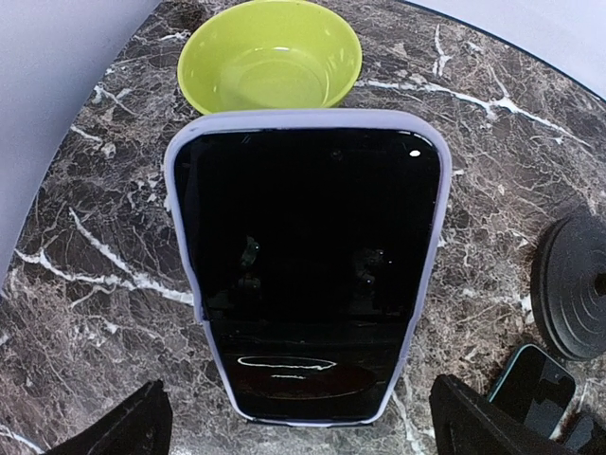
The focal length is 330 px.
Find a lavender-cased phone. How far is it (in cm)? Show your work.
Location: (308, 257)
Edges: (184, 268), (431, 268)
Apparent span = 431 - 184 = 247 px
Real span: about 7.5 cm
Depth = focal length * real span / apparent span = 330 * 7.5 / 247 = 10.0 cm
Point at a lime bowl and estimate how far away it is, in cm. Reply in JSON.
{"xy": [270, 57], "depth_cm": 21.7}
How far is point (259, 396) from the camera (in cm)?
13.6
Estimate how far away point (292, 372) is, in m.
0.122
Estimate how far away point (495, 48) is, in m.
0.237
